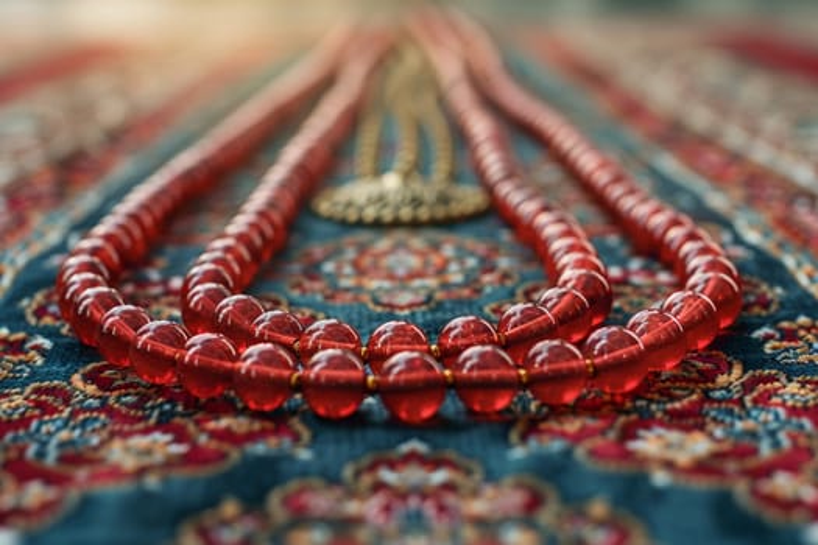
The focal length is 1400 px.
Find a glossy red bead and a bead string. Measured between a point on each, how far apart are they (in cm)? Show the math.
Glossy red bead: at (412, 386), depth ≈ 19.4 cm
Bead string: at (409, 346), depth ≈ 20.9 cm
Offset in the image plane ≈ 0.5 cm
Depth offset = 20.9 - 19.4 = 1.5 cm
Straight-line distance = √(offset in the image plane² + depth offset²) = √(0.5² + 1.5²) = 1.6 cm
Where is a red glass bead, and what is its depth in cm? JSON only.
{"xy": [334, 383], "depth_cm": 19.5}
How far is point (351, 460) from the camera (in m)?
0.188
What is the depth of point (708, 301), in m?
0.218
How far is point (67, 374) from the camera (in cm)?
21.6
